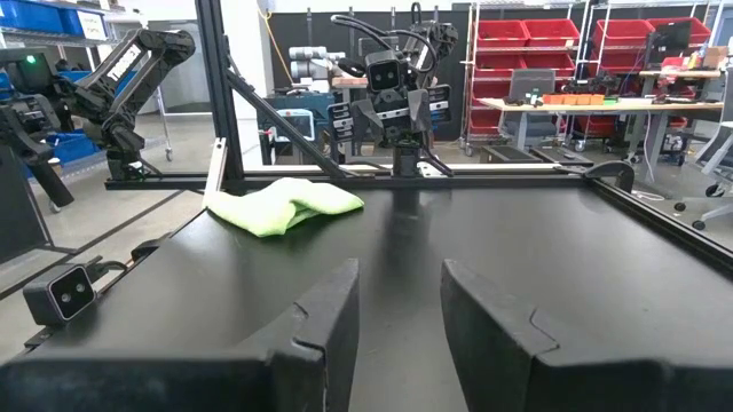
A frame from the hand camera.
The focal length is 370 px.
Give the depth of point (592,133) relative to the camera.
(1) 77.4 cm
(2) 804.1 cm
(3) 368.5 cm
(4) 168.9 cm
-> 3
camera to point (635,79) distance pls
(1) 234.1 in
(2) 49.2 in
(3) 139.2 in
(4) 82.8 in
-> 3
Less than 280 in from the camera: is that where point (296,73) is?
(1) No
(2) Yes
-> 2
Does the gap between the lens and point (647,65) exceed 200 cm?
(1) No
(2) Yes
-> 2
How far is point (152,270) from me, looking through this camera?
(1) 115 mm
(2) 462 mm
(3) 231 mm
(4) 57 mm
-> 2
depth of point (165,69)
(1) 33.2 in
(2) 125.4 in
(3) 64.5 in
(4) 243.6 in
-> 1
